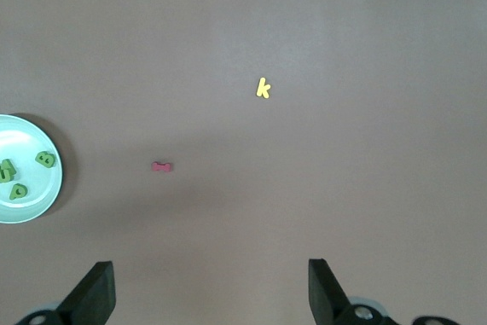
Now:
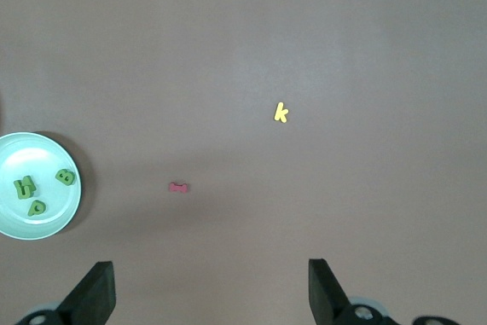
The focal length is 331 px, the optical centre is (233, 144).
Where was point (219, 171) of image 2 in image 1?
[202, 150]
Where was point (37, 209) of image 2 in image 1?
[18, 192]
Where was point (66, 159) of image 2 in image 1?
[46, 141]
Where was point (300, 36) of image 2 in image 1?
[282, 8]
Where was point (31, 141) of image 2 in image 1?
[8, 123]
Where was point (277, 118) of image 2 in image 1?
[259, 93]
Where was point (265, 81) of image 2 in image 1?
[247, 56]
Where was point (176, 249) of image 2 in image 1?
[161, 228]
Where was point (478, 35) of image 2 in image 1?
[463, 4]
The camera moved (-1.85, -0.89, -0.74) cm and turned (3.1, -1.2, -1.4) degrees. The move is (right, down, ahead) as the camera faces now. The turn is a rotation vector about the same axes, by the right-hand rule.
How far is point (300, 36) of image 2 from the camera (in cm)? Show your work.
Match in image 1: (282, 8)
Lens distortion: small
With the camera's turn undone = (282, 8) rotated by (-3.1, 1.2, 1.4) degrees = (291, 29)
Parallax in x = 291 - 300 = -9 px, too small to triangulate
Depth by eye ≈ 59.4 cm
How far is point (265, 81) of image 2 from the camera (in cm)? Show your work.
Match in image 1: (247, 56)
Lens distortion: small
With the camera's turn undone = (247, 56) rotated by (-3.1, 1.2, 1.4) degrees = (256, 75)
Parallax in x = 256 - 265 = -9 px, too small to triangulate
Depth by eye ≈ 60.1 cm
